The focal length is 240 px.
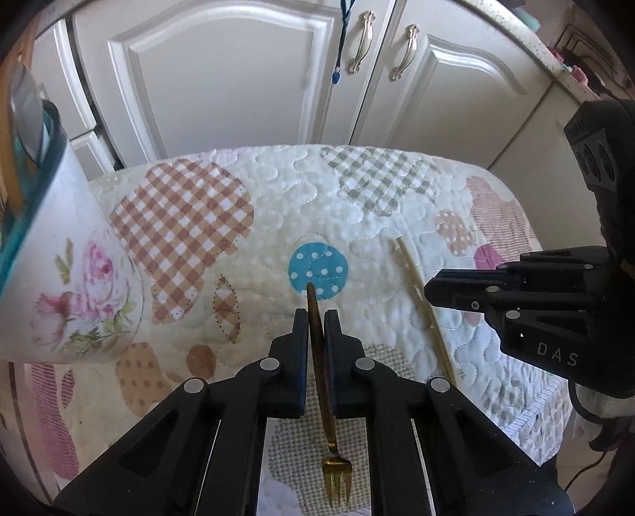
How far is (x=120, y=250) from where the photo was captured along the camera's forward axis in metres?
0.114

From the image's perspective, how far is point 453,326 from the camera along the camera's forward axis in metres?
0.164

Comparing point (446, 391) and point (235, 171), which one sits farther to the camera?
point (235, 171)

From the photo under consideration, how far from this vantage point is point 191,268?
0.506 ft

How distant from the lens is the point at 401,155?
23.6 centimetres

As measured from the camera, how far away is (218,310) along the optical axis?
14.6 centimetres

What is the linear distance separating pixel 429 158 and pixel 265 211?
19.8 cm

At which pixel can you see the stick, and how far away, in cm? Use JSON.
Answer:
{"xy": [408, 261], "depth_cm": 18.2}

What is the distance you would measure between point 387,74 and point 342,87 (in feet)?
0.257

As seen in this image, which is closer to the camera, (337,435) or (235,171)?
(337,435)

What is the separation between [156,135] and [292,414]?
0.440 metres

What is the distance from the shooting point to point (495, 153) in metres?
0.478

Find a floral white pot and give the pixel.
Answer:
[79,278]

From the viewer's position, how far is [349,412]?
0.221 ft

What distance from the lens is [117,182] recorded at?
0.174 meters

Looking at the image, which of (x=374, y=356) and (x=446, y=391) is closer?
(x=446, y=391)

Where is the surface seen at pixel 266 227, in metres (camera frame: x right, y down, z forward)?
(-0.035, -0.024, 0.176)

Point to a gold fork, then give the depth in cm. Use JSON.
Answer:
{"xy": [337, 468], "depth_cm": 10.5}

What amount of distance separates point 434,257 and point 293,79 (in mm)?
309

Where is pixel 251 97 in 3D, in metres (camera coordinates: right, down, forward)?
(-0.095, -0.245, 0.301)
